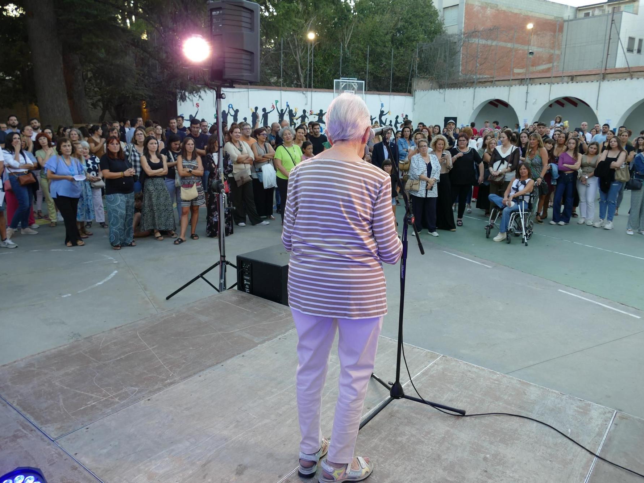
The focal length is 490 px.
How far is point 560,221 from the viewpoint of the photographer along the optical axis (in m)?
9.40

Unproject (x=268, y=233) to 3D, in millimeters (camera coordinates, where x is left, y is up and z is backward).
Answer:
(898, 128, -8267)

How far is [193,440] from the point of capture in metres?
2.61

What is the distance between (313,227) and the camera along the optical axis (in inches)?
82.7

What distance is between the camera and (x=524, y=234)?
7947 millimetres

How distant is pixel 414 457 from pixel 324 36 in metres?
31.1

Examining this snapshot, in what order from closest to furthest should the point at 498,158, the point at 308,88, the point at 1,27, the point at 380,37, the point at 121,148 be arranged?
1. the point at 121,148
2. the point at 498,158
3. the point at 1,27
4. the point at 308,88
5. the point at 380,37

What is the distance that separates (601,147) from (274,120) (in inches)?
491

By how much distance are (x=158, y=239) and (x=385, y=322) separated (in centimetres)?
451

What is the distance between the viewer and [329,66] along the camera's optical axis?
93.8ft

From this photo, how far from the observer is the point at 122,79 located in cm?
1894

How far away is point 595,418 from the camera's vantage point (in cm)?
292

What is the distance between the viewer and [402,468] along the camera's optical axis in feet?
7.95

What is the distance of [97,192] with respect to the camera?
8.38 metres

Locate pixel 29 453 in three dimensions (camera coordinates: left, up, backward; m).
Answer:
(1.47, -1.07, -2.47)

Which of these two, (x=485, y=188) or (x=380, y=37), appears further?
(x=380, y=37)

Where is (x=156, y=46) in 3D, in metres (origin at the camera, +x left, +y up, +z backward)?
(5.51, 6.49, -16.32)

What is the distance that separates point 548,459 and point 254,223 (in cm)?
700

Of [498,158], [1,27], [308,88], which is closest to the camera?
[498,158]

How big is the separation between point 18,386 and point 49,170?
16.1ft

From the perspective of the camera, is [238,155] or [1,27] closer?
[238,155]

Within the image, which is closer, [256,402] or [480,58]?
[256,402]

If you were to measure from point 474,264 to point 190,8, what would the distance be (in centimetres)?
1072
